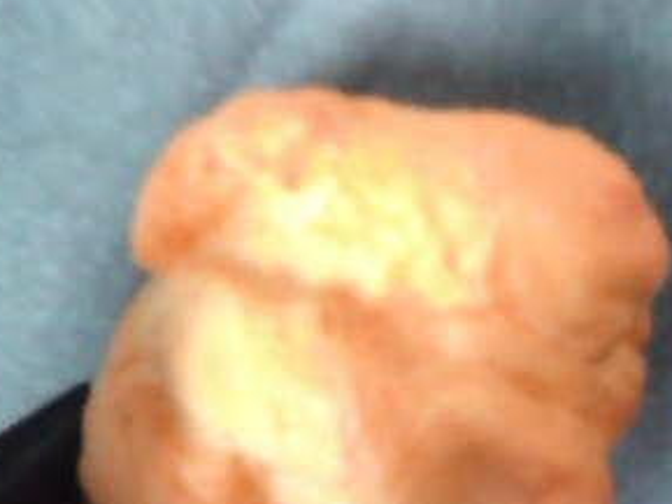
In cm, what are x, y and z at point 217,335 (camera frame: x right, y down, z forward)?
(-1.1, 0.8, 10.1)

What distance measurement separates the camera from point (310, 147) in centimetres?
10.5

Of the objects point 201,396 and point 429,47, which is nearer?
point 201,396

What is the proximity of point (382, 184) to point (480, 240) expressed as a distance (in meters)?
0.011

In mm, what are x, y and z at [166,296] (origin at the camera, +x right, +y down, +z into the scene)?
(-17, 4, 108)

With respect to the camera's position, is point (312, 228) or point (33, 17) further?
point (33, 17)

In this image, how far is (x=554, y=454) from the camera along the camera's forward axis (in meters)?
0.097

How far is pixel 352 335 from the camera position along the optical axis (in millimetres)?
99

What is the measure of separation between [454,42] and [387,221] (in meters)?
0.045

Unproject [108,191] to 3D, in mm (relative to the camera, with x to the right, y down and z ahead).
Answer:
(-30, -8, 142)

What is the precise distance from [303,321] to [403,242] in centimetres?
1.2

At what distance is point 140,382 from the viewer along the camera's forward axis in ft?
0.345

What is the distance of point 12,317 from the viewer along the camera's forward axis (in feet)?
0.469

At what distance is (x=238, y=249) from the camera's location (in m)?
0.107

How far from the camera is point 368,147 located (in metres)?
0.104

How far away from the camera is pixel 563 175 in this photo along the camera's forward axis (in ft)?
0.334

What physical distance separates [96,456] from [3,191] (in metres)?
0.052

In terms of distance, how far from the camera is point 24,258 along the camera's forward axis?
0.468ft

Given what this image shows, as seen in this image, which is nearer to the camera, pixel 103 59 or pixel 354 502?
pixel 354 502
